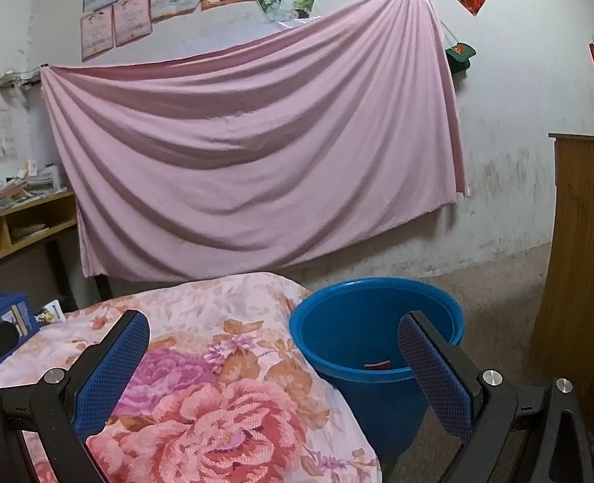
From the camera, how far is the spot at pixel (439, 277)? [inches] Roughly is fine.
around 56 in
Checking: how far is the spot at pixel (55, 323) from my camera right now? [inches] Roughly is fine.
around 16 in
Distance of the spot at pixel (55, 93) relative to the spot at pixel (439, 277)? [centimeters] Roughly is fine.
around 209 cm
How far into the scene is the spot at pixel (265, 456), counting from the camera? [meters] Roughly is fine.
around 0.18 m
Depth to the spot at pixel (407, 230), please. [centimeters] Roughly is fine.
around 136 cm
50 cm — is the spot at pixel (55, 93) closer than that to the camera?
no
